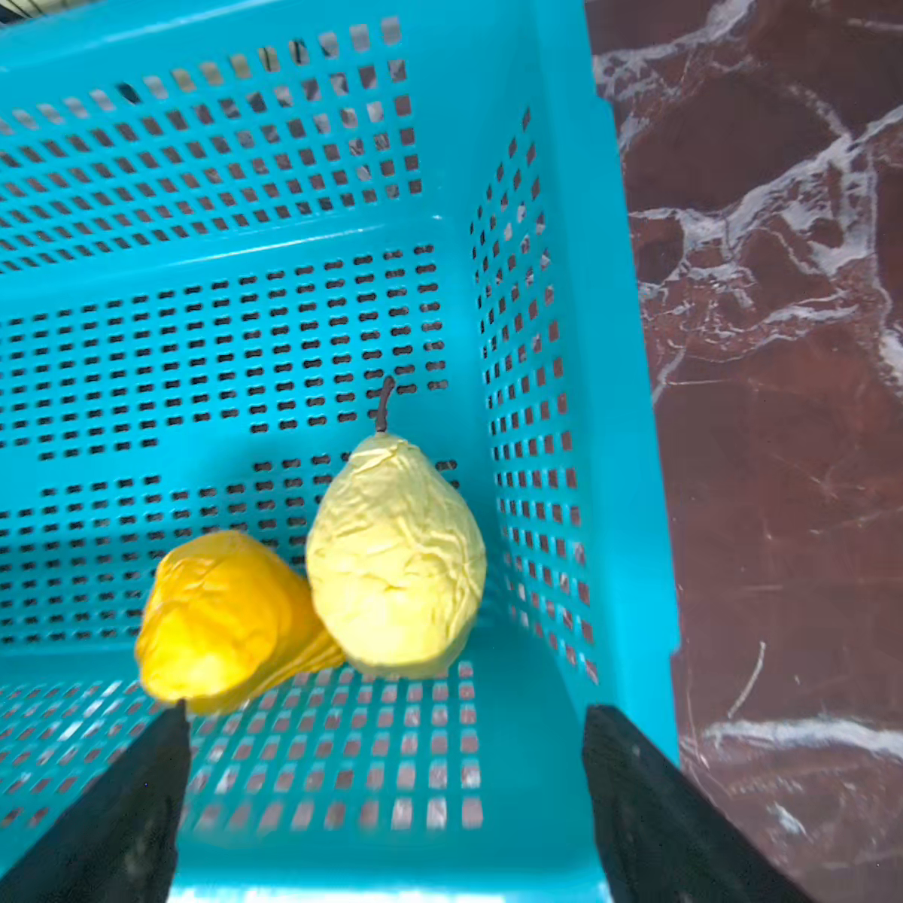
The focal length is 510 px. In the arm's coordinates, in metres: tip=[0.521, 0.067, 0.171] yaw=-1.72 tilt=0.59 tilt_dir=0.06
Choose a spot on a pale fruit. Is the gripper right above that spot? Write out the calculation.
Pale fruit: at (393, 555)
Spot straight below the gripper: (420, 629)
Gap right in the picture ~ -0.009 m
Gap up in the picture ~ 0.024 m
Picture right, in the arm's axes = (cos(yaw), sin(yaw)) = (cos(-1.72), sin(-1.72)) = (-0.149, -0.989)
Picture up, in the arm's axes = (-sin(yaw), cos(yaw)) = (0.989, -0.149)
Move = gap right * picture right + gap up * picture up = -0.009 * (-0.149, -0.989) + 0.024 * (0.989, -0.149) = (0.025, 0.005) m
Target = tip + move = (0.521, 0.067) + (0.025, 0.005) = (0.546, 0.072) m
Length of the move = sqrt(0.025**2 + 0.005**2) = 0.025 m
Lined up (within 0.02 m)? 0.025 >= 0.02, so no
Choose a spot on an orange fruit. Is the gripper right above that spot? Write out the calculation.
Orange fruit: at (223, 618)
Spot straight below the gripper: (420, 629)
Gap right in the picture ~ -0.073 m
Gap up in the picture ~ 0.000 m
Picture right, in the arm's axes = (cos(yaw), sin(yaw)) = (cos(-1.72), sin(-1.72)) = (-0.149, -0.989)
Picture up, in the arm's axes = (-sin(yaw), cos(yaw)) = (0.989, -0.149)
Move = gap right * picture right + gap up * picture up = -0.073 * (-0.149, -0.989) + 0.000 * (0.989, -0.149) = (0.011, 0.072) m
Target = tip + move = (0.521, 0.067) + (0.011, 0.072) = (0.532, 0.139) m
Length of the move = sqrt(0.011**2 + 0.072**2) = 0.073 m
Lined up (within 0.02 m)? 0.073 >= 0.02, so no
